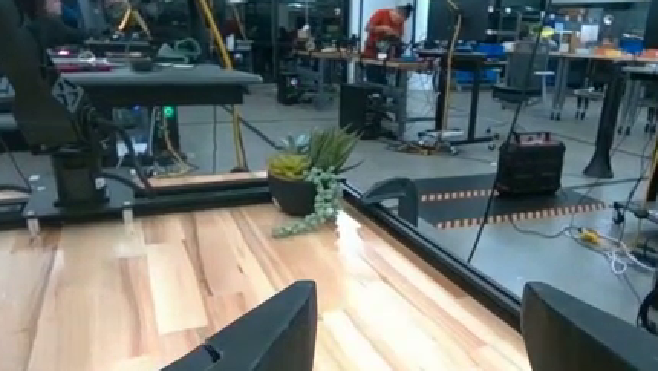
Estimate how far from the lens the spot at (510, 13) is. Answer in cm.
The spot at (510, 13) sits about 474 cm away.
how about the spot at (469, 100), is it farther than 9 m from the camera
no
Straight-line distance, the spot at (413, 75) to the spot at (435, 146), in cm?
Around 79 cm.
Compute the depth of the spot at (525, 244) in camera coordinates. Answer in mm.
I'd estimate 2559 mm.
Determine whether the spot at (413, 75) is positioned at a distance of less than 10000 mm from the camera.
yes
